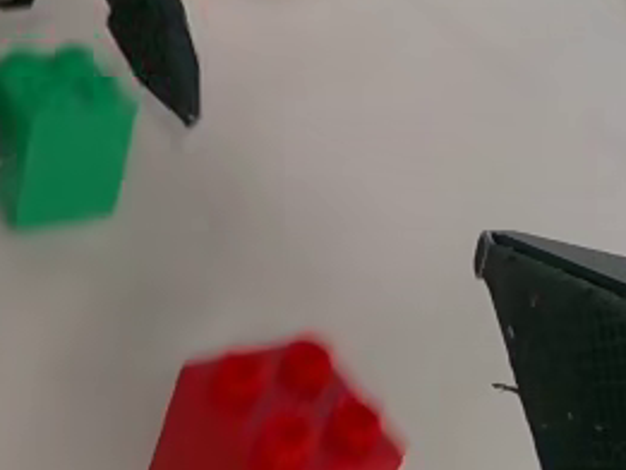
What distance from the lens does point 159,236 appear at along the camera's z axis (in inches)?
10.53

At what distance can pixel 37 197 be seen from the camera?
0.802 feet

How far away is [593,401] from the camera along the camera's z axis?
89 millimetres

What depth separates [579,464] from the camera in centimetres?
9.2

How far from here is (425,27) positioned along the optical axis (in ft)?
1.472

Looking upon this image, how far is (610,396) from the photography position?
86 mm

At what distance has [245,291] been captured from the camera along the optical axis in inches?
10.24

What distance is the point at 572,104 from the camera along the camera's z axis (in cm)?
42.3

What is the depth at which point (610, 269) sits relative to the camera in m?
0.091
